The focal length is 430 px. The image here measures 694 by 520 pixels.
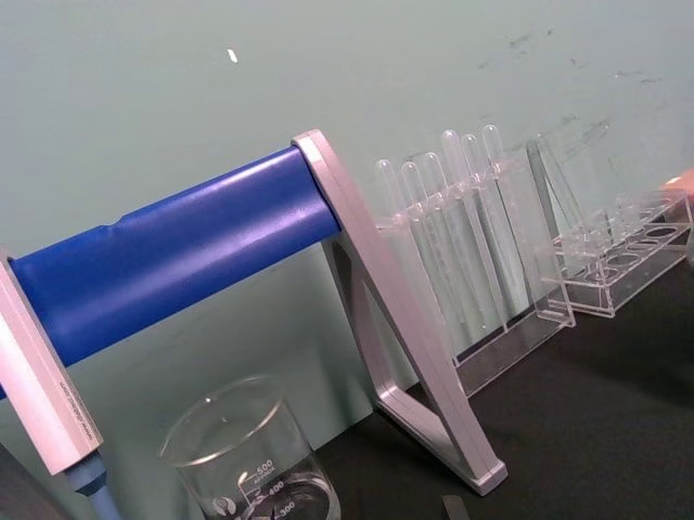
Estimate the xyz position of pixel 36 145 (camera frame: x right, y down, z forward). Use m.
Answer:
(-0.266, -0.092, 0.360)

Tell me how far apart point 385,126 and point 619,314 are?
323 millimetres

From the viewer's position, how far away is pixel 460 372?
0.43m

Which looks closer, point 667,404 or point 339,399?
point 667,404

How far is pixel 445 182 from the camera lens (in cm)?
45.1

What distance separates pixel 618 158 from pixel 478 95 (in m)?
0.27

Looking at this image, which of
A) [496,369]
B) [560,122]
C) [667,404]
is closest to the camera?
[667,404]

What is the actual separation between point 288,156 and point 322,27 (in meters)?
0.23

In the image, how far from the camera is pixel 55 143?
1.197ft

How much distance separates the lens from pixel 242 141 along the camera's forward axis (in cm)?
42.4

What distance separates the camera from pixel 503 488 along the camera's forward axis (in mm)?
321

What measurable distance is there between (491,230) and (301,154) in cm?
26.1

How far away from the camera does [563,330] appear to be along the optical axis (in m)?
0.46

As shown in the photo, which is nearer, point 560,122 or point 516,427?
point 516,427

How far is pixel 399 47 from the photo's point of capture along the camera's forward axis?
0.48 metres

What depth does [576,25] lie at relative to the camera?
0.58 meters

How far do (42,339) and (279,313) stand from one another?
0.25 meters

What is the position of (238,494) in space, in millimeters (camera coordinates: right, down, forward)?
(-65, 143, 251)

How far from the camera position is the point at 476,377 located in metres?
0.43

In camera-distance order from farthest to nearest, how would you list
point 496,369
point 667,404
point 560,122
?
point 560,122, point 496,369, point 667,404

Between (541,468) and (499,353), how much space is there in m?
0.14

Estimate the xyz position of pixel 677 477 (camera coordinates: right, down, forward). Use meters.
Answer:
(0.218, 0.149, 0.282)

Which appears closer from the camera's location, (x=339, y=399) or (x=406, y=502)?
(x=406, y=502)
